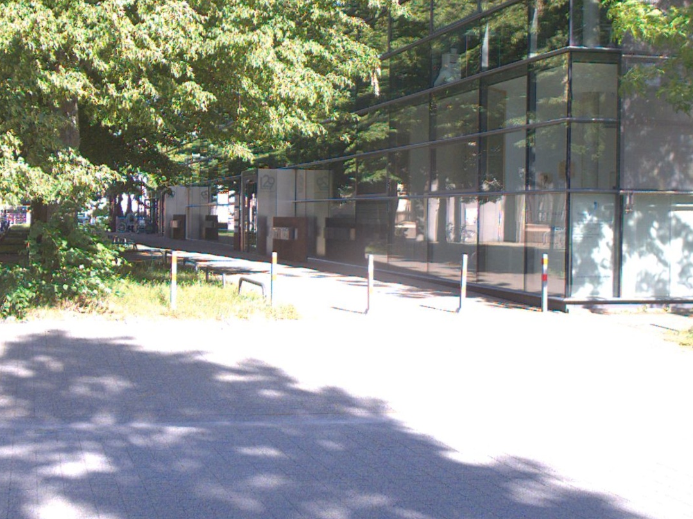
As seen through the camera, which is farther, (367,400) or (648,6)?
(648,6)

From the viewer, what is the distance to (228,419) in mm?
8900

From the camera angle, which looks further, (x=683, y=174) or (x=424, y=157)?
(x=424, y=157)

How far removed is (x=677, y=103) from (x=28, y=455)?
12939 millimetres

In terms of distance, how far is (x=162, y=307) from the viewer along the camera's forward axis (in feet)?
50.5

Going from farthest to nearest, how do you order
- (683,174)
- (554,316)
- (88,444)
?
(683,174)
(554,316)
(88,444)

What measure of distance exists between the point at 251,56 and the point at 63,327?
453 centimetres

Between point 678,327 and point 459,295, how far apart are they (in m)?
5.00

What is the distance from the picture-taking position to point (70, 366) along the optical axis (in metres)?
10.9

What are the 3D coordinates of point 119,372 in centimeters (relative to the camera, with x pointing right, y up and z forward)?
(-238, -113, 1068)

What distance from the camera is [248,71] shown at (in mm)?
15645

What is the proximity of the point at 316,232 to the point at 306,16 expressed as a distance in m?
15.9

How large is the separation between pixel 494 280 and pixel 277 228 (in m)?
9.76

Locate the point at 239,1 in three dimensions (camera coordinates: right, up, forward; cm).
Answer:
(-148, 341, 1423)

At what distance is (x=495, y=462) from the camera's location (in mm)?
7361

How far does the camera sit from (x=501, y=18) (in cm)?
2359

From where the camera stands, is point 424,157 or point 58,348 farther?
point 424,157

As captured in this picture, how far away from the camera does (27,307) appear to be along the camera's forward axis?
14.4 m

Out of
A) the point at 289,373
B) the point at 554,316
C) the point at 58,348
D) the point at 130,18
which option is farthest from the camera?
the point at 554,316

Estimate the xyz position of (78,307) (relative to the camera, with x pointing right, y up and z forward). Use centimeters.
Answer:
(-389, -66, 1484)

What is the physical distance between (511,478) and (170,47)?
677cm

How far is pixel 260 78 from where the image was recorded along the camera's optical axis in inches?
619

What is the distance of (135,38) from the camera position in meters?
11.5
